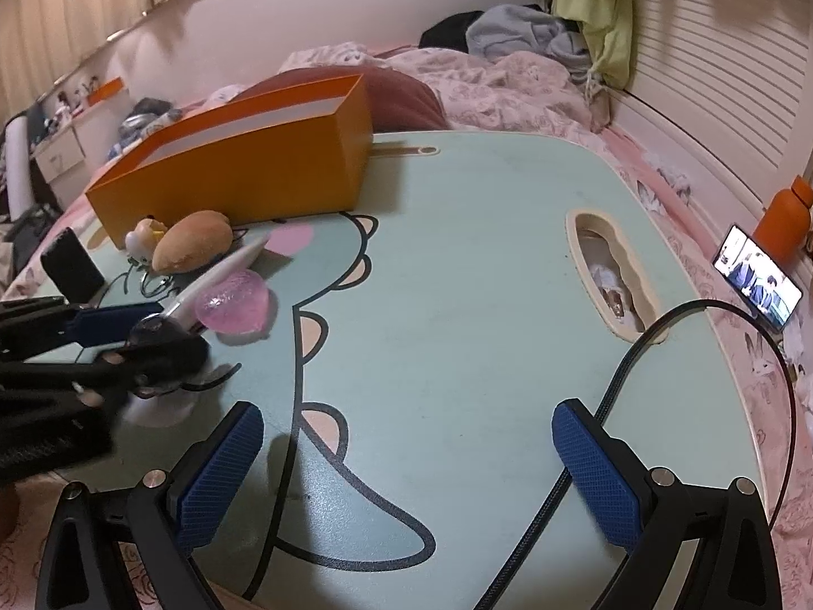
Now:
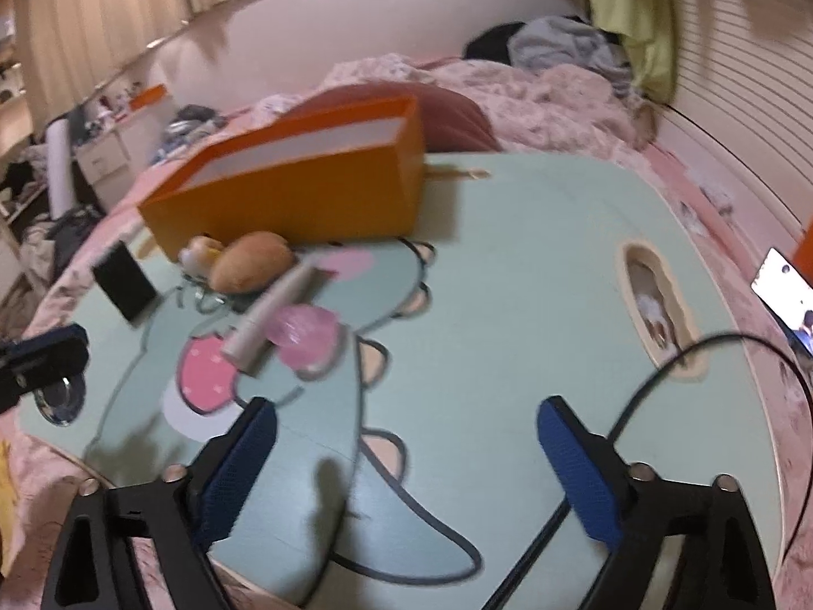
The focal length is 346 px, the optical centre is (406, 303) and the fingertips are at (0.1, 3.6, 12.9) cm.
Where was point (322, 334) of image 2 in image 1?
[257, 306]
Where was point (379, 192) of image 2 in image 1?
[320, 164]
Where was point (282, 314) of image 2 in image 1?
[218, 289]
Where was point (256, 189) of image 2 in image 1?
[198, 167]
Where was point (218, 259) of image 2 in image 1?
[160, 239]
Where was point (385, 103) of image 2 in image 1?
[331, 81]
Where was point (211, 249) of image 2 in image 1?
[155, 231]
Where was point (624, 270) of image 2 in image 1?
[576, 239]
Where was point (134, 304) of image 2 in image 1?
[82, 293]
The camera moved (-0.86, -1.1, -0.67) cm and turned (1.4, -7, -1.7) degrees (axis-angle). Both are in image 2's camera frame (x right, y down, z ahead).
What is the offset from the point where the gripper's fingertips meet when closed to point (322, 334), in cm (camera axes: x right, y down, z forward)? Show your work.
In image 1: (257, 306)
Lens distortion: small
Without the rotation = (257, 306) rotated by (-1.4, 7, 1.7) degrees = (305, 311)
Disparity in y = 311 - 334 = -23 px
Pixels from centre = 311 - 303 = 8 px
Depth = (focal length × move down - pixels from centre × move ahead) / disparity = (346 × (-1.1) - 8 × (-0.67)) / (-23) = (-380.6 - (-5.36)) / (-23) = -375.24 / (-23) = 16.3 cm
Right of the camera = (x - centre x) × depth / focal length = (322 - 406) × 16.3 / 346 = -4.0 cm
Down from the camera = (y - centre y) × depth / focal length = (334 - 303) × 16.3 / 346 = 1.5 cm
Offset = (right, down, depth) - fingertips = (-4.0, 1.5, 16.3) - (0.1, 3.6, 12.9) = (-4.1, -2.1, 3.4) cm
Is that point where the fingertips would close? no
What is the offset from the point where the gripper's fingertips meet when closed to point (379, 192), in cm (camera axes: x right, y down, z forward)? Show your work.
In image 1: (320, 164)
Lens distortion: too large to triangulate
Depth ≈ 20.2 cm
Right of the camera ≈ -1.6 cm
Down from the camera ≈ -6.8 cm
Offset = (right, down, depth) - fingertips = (-1.6, -6.8, 20.2) - (0.1, 3.6, 12.9) = (-1.7, -10.4, 7.3) cm
Is that point where the fingertips would close? no
